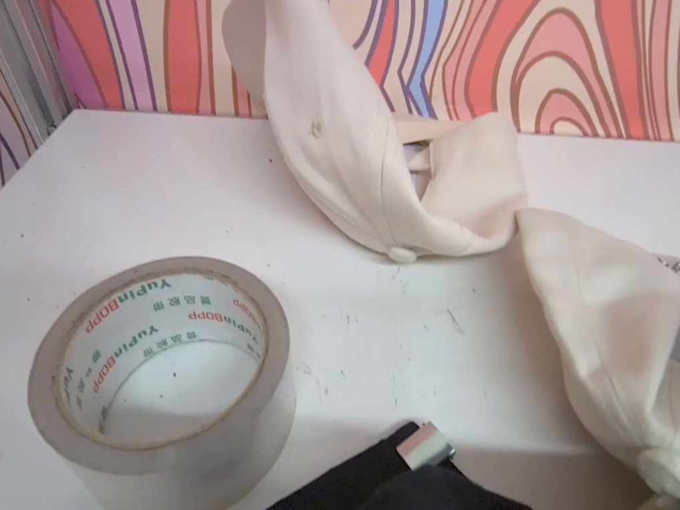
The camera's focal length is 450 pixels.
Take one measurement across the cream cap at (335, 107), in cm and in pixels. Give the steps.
Actual span ≈ 23.8 cm
Endpoints: (222, 21), (508, 238)
Apparent span = √((508 - 222)² + (238 - 21)²) = 359 px
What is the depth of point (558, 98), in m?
0.415
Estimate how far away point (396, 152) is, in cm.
20.0
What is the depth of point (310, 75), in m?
0.210
